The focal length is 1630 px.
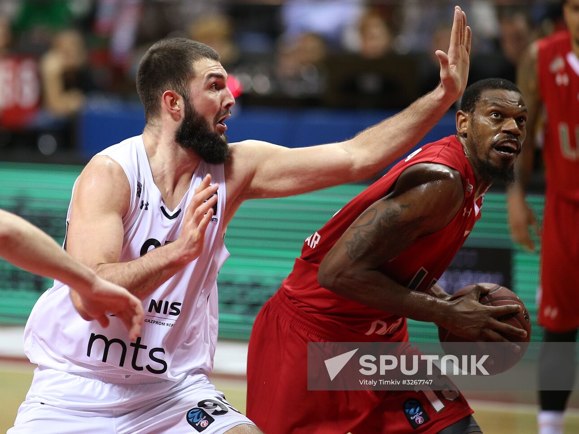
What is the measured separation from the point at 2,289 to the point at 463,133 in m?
8.14

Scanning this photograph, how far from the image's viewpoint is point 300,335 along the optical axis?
23.2 ft

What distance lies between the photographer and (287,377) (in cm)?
695

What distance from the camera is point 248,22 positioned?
22405mm

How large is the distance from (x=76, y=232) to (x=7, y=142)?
1218cm

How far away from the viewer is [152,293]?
20.9 ft

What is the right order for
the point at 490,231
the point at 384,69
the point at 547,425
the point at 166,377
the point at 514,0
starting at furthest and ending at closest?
the point at 514,0
the point at 384,69
the point at 490,231
the point at 547,425
the point at 166,377

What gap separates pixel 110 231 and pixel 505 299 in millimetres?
1686

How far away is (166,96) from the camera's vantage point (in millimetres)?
6827

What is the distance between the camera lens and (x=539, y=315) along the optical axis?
33.8ft

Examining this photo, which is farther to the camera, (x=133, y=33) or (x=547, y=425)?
(x=133, y=33)

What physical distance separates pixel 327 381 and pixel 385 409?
0.90 feet

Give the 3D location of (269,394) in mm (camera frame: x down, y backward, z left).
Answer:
(770, -7047, 86)

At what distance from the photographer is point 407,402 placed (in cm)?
674

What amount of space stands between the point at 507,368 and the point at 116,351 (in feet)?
5.29

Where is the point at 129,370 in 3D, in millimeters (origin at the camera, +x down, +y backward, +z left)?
(597, -6334, 623)

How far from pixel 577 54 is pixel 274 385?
4.33 metres

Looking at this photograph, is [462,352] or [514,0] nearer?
[462,352]

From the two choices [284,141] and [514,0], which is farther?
[514,0]

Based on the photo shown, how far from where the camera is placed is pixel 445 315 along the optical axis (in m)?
6.29

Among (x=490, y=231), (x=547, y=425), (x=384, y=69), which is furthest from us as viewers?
(x=384, y=69)

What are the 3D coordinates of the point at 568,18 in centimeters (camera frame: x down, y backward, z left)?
(-126, -1033, -177)

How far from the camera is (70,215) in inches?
251
